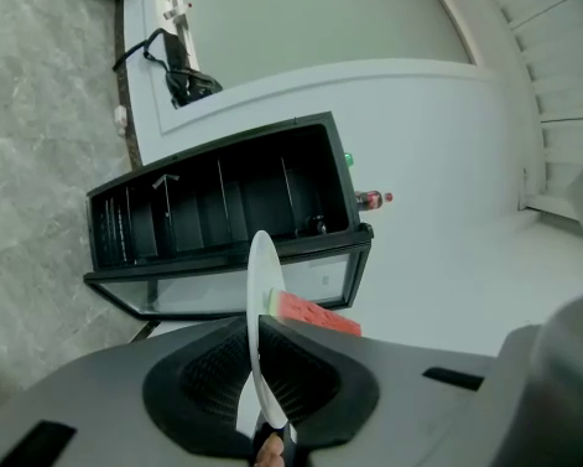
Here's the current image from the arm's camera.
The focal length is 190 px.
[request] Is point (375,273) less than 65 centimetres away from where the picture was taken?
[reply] No.
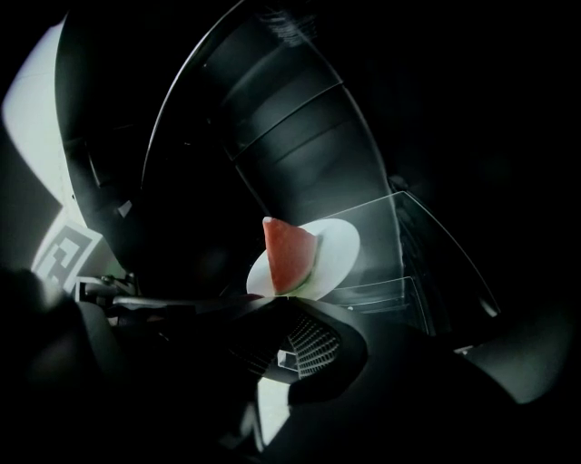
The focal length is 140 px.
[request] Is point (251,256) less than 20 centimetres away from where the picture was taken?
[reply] No.
